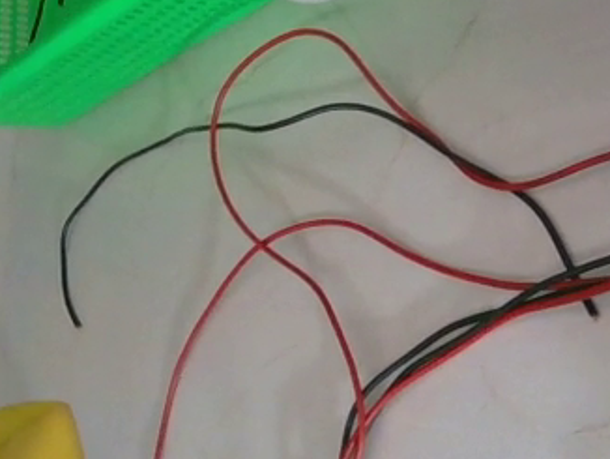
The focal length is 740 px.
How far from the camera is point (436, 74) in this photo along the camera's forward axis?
33.5 centimetres

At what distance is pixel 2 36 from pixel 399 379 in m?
0.419

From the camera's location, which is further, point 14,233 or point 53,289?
point 14,233

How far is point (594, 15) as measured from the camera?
0.284 m

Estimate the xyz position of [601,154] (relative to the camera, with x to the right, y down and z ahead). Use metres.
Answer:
(0.114, -0.029, 0.271)

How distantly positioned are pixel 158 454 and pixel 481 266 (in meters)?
0.227

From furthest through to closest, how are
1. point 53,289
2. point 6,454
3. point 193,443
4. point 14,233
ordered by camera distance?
point 14,233 → point 53,289 → point 193,443 → point 6,454

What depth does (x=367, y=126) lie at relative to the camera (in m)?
0.360

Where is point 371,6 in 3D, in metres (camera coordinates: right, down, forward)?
(0.034, -0.114, 0.368)

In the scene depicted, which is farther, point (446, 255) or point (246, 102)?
point (246, 102)

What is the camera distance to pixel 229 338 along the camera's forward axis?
0.408m

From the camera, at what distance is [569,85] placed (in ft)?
0.946

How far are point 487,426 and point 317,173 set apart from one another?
15.2cm

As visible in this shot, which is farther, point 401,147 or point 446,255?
point 401,147

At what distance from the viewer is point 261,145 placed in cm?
41.1

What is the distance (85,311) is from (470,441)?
0.970ft

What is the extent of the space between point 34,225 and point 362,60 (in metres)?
0.311

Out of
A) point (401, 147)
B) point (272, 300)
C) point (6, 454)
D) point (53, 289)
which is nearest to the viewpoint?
point (6, 454)

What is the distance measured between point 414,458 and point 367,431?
0.027 m

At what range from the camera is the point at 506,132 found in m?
0.306

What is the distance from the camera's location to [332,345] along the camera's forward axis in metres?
0.358

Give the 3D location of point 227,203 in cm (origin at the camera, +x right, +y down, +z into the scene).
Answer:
(-4.2, -1.5, 42.1)

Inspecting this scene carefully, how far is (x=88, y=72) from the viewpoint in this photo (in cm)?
45.2
